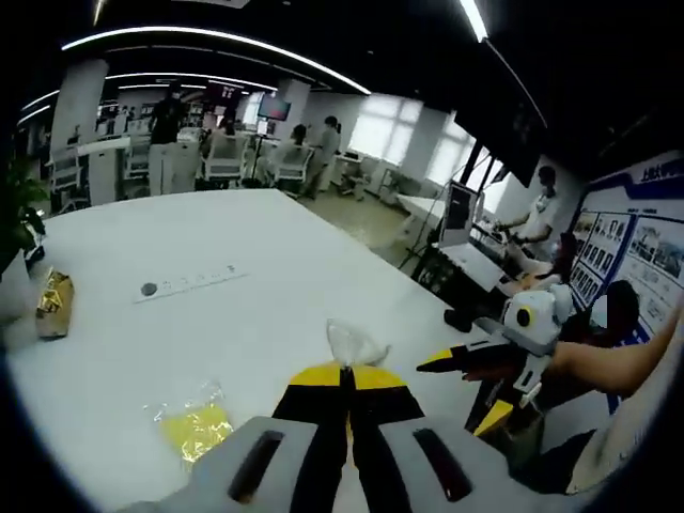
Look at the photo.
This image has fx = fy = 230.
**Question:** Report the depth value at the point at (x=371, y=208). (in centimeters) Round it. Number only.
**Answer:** 444

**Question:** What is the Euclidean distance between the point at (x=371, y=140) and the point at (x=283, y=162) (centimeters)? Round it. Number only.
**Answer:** 302

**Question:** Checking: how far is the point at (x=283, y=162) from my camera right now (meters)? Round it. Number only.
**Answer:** 2.81

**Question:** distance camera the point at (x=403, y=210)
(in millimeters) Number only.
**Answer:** 4929

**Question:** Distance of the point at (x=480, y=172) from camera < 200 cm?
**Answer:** No.

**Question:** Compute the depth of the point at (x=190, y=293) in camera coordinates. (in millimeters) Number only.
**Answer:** 389

